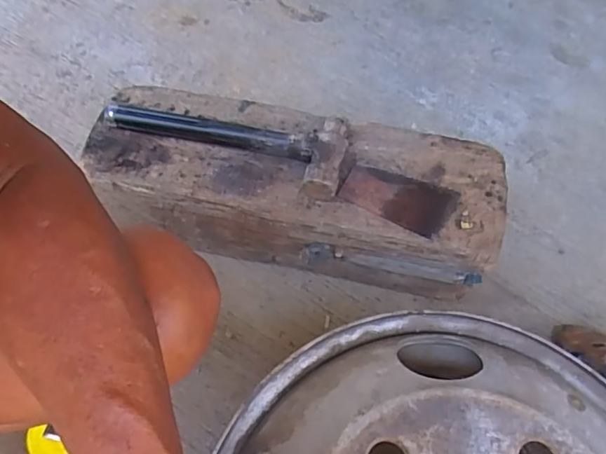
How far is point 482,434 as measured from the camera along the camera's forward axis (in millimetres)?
409

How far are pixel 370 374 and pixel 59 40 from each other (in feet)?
2.43

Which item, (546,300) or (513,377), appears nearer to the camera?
(513,377)

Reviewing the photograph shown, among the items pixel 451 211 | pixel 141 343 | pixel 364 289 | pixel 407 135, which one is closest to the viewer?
pixel 141 343

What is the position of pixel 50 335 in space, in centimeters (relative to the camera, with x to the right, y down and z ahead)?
(-11.8, 5.1, 23.6)

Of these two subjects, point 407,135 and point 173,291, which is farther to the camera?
point 407,135

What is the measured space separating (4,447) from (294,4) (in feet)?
2.65

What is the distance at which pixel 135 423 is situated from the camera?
0.22m

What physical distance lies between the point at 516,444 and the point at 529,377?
6.6cm

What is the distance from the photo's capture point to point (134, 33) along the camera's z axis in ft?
2.75

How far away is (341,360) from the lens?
0.46 metres

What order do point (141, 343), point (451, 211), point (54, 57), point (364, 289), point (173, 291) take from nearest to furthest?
point (141, 343) → point (173, 291) → point (451, 211) → point (364, 289) → point (54, 57)

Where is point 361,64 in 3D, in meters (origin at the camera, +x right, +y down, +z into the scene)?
(0.101, -0.280, 0.872)

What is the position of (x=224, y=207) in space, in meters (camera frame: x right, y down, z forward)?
(-0.088, -0.022, 0.568)

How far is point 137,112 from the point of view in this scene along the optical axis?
23.01 inches

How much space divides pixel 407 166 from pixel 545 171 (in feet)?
1.14

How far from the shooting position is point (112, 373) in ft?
0.75

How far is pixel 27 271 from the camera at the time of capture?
0.24 meters

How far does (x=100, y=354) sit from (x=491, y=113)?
30.57 inches

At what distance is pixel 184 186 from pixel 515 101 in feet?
2.02

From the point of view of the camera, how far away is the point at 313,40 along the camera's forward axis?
0.89 metres

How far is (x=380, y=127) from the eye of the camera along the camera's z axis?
625 mm

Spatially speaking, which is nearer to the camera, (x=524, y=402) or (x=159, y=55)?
(x=524, y=402)
